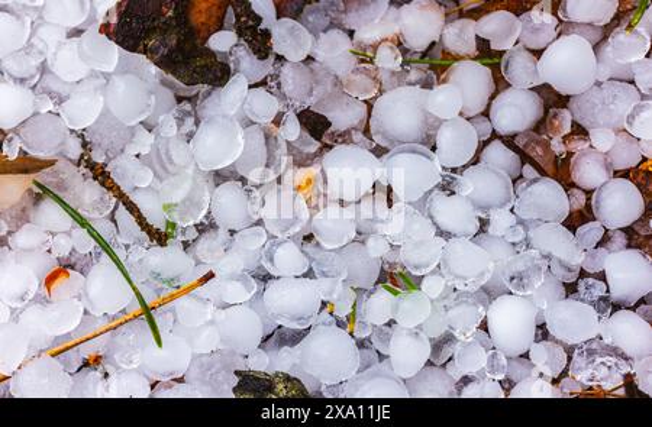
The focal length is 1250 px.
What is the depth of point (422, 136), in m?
0.218
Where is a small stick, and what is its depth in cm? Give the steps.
Location: (120, 196)
Edge pixels: (81, 135), (164, 245)
Size in pixels = √((164 − 81)² + (245 − 135)²) = 138 px
True size ≈ 2.4 cm
Depth = focal length × true size / size in pixels = 1250 × 2.4 / 138 = 21.7 cm
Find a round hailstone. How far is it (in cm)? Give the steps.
Location: (604, 104)
Edge pixels: (573, 115), (639, 94)
Size in pixels = √((639 − 573)² + (115 − 94)²) = 69 px
True size ≈ 1.2 cm
Depth = focal length × true size / size in pixels = 1250 × 1.2 / 69 = 21.7 cm
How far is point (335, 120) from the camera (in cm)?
22.0
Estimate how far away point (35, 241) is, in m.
0.217
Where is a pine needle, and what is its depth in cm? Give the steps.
Location: (107, 252)
Edge pixels: (35, 180), (161, 346)
Size in pixels = √((161 − 35)² + (346 − 180)²) = 208 px
True size ≈ 3.6 cm
Depth = focal length × true size / size in pixels = 1250 × 3.6 / 208 = 21.6 cm
